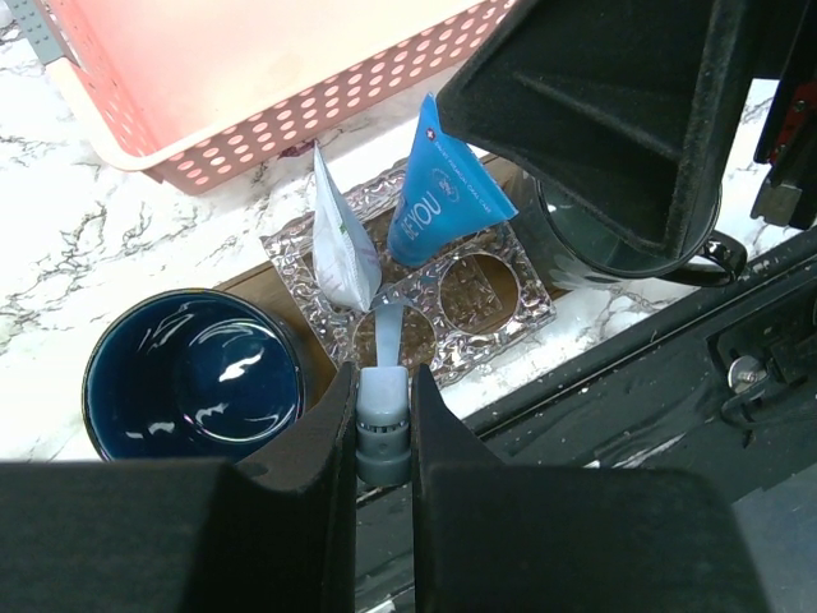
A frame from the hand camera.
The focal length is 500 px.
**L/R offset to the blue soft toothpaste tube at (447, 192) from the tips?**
1.9 cm right

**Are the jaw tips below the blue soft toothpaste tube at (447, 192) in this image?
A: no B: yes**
B

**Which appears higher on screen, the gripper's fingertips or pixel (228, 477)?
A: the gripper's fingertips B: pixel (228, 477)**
A

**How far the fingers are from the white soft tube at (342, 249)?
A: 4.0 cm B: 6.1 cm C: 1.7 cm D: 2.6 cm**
A

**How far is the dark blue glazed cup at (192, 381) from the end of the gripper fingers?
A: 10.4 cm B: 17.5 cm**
B

